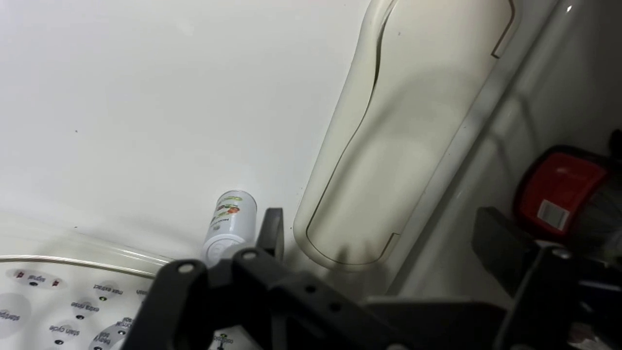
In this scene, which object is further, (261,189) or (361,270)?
(361,270)

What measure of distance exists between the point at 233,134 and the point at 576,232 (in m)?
0.344

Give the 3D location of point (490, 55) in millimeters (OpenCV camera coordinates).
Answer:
(169, -116, 340)

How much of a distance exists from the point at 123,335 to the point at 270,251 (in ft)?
0.870

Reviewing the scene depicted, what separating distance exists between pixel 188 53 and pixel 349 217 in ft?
0.739

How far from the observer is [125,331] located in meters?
0.314

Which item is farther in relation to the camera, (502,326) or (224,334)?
(224,334)

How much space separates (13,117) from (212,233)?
0.686 feet

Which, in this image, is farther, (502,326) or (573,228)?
(573,228)

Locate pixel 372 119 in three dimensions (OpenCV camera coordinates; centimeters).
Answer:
(5.9, -5.7, 35.2)

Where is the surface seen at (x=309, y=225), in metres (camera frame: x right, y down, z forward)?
(-0.003, 0.051, 0.384)

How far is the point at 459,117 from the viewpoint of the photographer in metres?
0.361

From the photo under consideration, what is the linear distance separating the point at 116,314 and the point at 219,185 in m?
0.147

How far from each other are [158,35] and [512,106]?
348mm

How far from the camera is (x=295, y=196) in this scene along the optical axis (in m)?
0.373

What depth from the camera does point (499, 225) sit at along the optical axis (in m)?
0.139

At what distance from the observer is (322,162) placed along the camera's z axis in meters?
0.363

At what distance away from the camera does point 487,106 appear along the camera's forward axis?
1.193 ft

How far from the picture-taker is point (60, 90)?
1.033 ft

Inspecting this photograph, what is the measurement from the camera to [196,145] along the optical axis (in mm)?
344

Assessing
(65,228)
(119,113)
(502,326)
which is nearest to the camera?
(502,326)

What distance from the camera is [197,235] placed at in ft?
1.227

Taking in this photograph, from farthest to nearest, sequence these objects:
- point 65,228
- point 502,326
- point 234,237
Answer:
point 65,228, point 234,237, point 502,326
